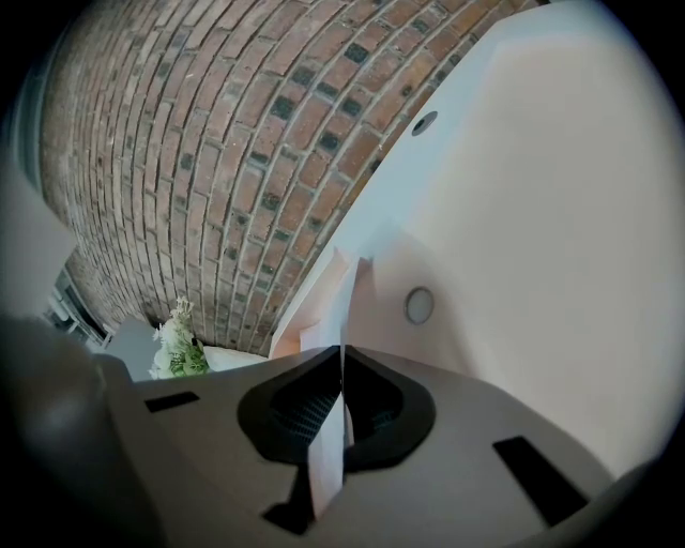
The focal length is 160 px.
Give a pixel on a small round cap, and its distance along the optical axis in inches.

[419, 305], 4.6 inches

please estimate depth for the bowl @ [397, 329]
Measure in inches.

I'd need a view that shows the bowl, and this one doesn't.

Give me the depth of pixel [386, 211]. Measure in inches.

8.4 inches

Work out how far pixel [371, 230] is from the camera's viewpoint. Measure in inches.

9.1 inches

